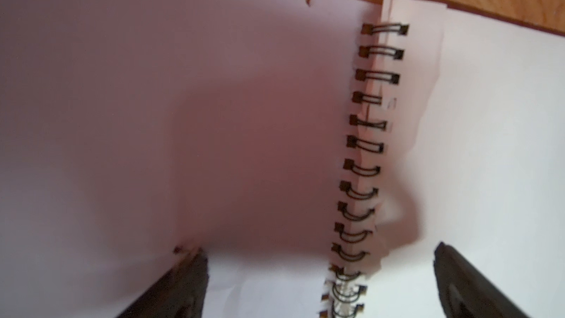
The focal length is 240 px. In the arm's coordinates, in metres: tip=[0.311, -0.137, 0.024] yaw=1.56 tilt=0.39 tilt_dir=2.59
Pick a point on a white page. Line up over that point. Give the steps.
White page: pixel (118, 84)
Going straight down, the gripper lands at: (309, 248)
Gap right in the image ≈ -0.067 m
Gap up in the image ≈ 0.065 m
Image right, in the arm's axes = (cos(yaw), sin(yaw)) = (cos(1.56), sin(1.56)) = (0.011, 1.000)
Image up, in the arm's axes = (-sin(yaw), cos(yaw)) = (-1.000, 0.011)
Move = gap right × image right + gap up × image up = -0.067 × (0.011, 1.000) + 0.065 × (-1.000, 0.011) = (-0.066, -0.066) m
Goal = tip + move = (0.311, -0.137) + (-0.066, -0.066) = (0.245, -0.203) m
Distance to move = √((-0.066)² + (-0.066)²) = 0.093 m
Lined up to begin with (within 0.02 m)? 0.093 ≥ 0.02, so no
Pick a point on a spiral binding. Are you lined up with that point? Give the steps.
Spiral binding: pixel (370, 125)
Going straight down, the gripper lands at: (309, 248)
Gap right in the image ≈ 0.023 m
Gap up in the image ≈ 0.050 m
Image right, in the arm's axes = (cos(yaw), sin(yaw)) = (cos(1.56), sin(1.56)) = (0.011, 1.000)
Image up, in the arm's axes = (-sin(yaw), cos(yaw)) = (-1.000, 0.011)
Move = gap right × image right + gap up × image up = 0.023 × (0.011, 1.000) + 0.050 × (-1.000, 0.011) = (-0.050, 0.024) m
Goal = tip + move = (0.311, -0.137) + (-0.050, 0.024) = (0.261, -0.113) m
Distance to move = √((-0.050)² + 0.024²) = 0.055 m
Lined up (within 0.02 m)? 0.055 ≥ 0.02, so no
